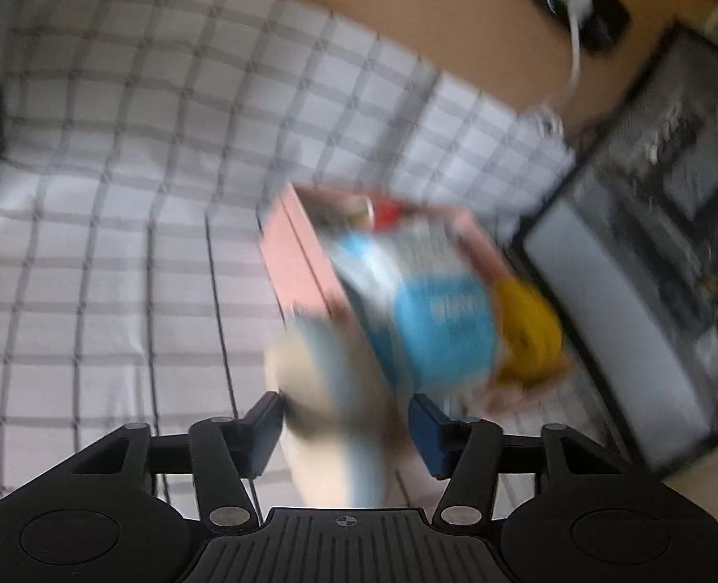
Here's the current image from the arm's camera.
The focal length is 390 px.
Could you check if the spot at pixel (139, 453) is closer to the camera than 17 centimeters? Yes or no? yes
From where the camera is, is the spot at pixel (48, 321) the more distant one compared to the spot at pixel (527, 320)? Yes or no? no
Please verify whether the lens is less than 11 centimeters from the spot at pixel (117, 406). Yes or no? no
